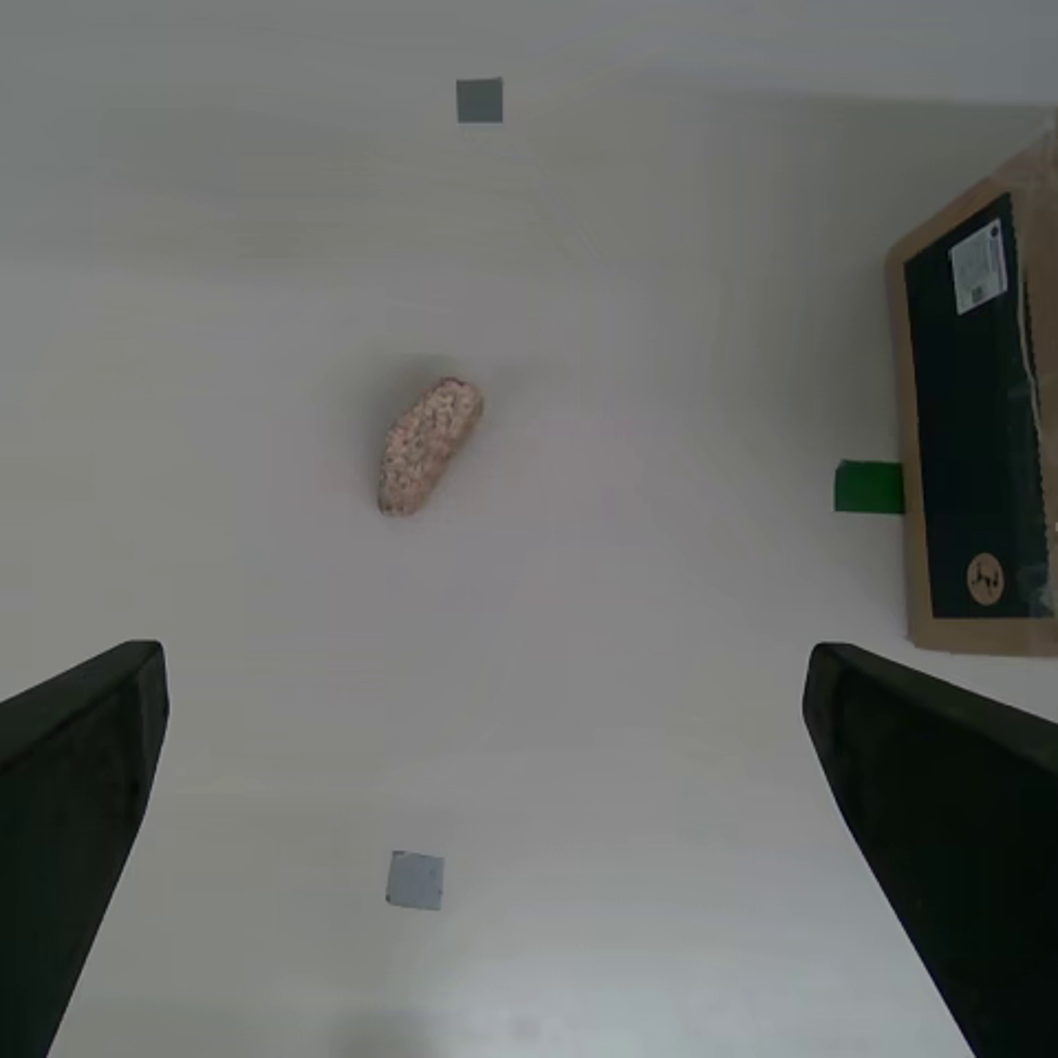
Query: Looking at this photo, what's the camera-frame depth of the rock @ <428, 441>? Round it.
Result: 15 in.
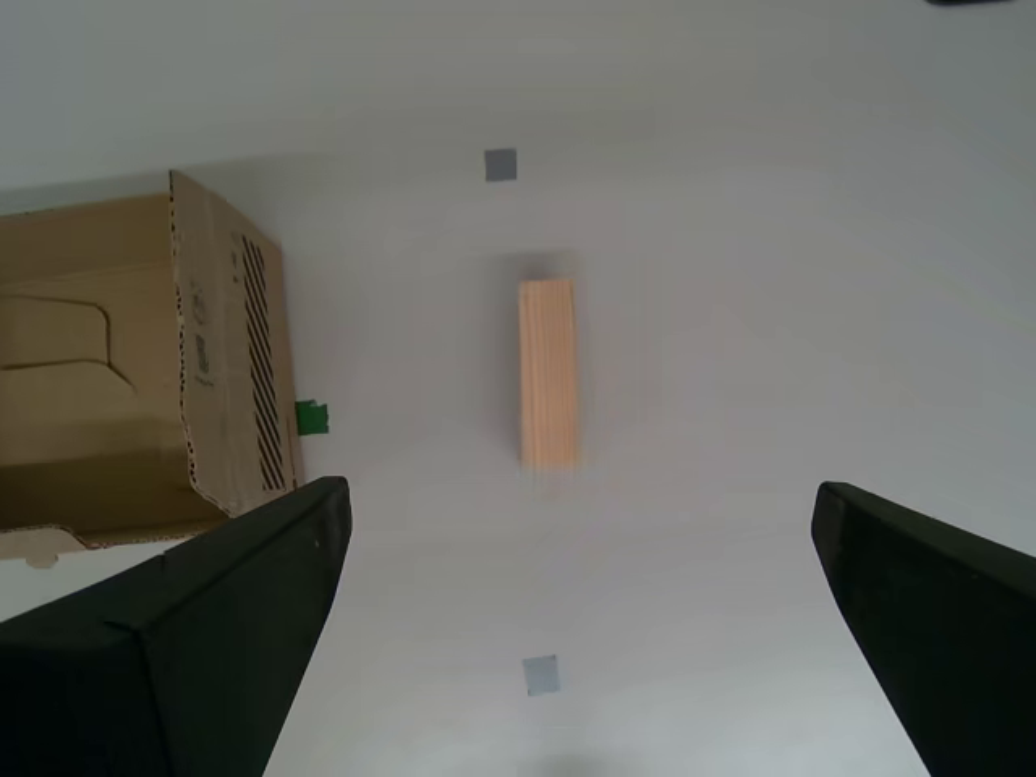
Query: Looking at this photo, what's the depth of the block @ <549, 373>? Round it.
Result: 16 in.
